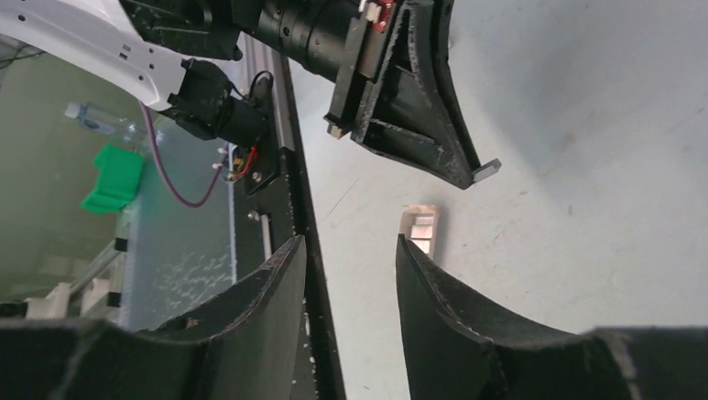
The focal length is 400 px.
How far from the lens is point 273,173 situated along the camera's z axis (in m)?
0.54

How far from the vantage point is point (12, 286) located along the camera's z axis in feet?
5.11

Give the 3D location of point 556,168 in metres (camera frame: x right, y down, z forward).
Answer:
(0.154, -0.024, 0.298)

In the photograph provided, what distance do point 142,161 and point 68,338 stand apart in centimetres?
100.5

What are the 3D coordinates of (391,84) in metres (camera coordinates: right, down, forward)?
(0.024, -0.073, 0.248)

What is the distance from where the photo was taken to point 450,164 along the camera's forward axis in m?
0.26

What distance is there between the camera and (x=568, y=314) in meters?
0.27

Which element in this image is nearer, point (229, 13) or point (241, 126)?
point (229, 13)

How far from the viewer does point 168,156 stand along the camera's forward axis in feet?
2.73

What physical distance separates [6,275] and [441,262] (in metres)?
1.87

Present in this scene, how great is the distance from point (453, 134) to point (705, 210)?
155 millimetres

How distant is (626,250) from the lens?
254mm

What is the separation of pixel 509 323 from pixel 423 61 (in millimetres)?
191

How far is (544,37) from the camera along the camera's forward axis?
0.34 m

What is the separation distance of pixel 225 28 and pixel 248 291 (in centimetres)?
25.0

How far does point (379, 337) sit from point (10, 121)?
1.42 m

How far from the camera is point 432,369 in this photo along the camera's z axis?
0.269ft

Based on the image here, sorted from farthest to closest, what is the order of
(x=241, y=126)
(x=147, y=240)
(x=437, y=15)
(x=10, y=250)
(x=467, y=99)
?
1. (x=10, y=250)
2. (x=147, y=240)
3. (x=241, y=126)
4. (x=467, y=99)
5. (x=437, y=15)

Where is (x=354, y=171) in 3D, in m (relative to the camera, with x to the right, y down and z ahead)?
(0.001, -0.032, 0.445)

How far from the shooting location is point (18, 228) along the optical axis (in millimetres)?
1425

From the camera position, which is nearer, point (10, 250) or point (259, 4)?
point (259, 4)

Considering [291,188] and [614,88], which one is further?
[291,188]

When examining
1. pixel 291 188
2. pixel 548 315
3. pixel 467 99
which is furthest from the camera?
pixel 291 188
